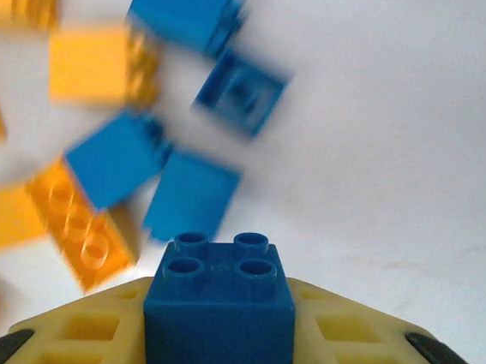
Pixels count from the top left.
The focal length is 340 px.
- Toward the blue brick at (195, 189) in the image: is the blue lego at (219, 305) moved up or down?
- Up.
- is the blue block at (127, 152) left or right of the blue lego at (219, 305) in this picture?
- Left.
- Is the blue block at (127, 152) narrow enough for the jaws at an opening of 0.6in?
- No.
